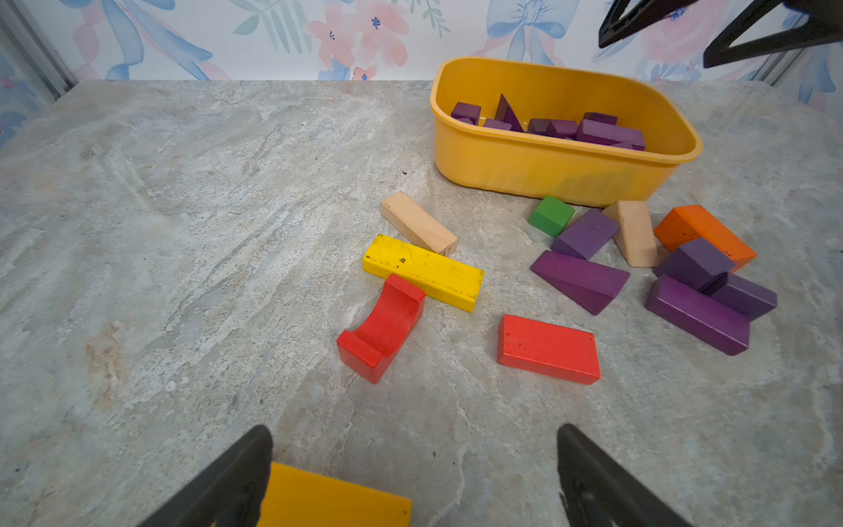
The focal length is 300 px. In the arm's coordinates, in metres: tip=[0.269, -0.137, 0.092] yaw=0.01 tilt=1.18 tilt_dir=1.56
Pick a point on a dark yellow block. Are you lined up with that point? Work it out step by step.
Dark yellow block: at (333, 502)
Spot straight below the gripper: (406, 475)
Gap right in the image ~ -0.035 m
Gap up in the image ~ -0.012 m
Image right, in the arm's axes = (cos(yaw), sin(yaw)) = (cos(0.01), sin(0.01)) = (1.000, 0.010)
Image up, in the arm's axes = (-sin(yaw), cos(yaw)) = (-0.010, 1.000)
Move = gap right * image right + gap up * image up = -0.035 * (1.000, 0.010) + (-0.012) * (-0.010, 1.000) = (-0.035, -0.012) m
Goal = tip + move = (0.269, -0.137) + (-0.035, -0.012) = (0.234, -0.149) m
Length of the move = sqrt((-0.035)**2 + (-0.012)**2) = 0.037 m
Lined up (within 0.02 m)? 0.037 >= 0.02, so no
